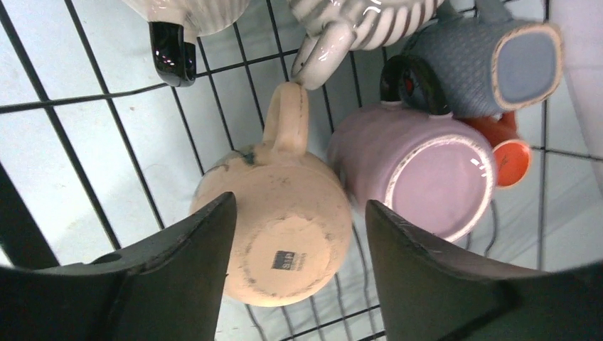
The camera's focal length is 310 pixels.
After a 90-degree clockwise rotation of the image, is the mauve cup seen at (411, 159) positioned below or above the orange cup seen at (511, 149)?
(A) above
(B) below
(A)
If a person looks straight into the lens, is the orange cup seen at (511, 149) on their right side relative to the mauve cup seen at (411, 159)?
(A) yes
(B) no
(B)
